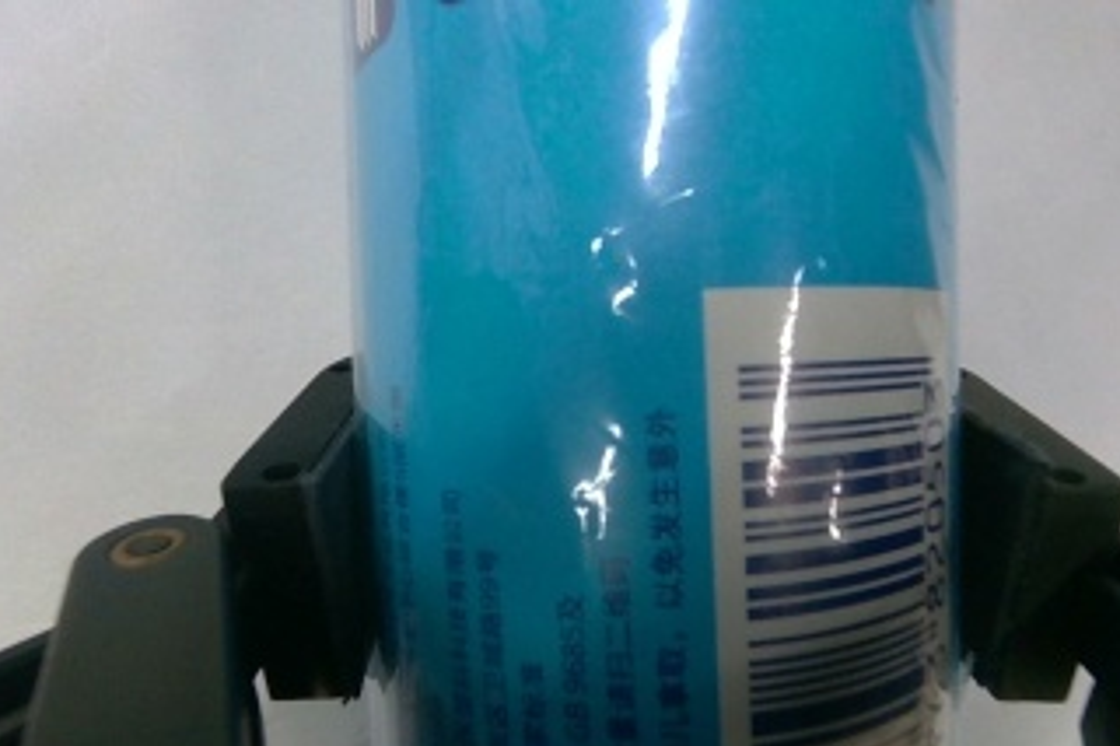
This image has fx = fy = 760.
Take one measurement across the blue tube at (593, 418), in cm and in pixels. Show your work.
Actual size: about 5.4 cm
Endpoints: (369, 418), (950, 418)
Apparent size = 950 - 369 = 581 px
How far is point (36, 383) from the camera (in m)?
0.11
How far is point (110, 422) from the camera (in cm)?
11.0
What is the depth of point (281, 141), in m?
0.11
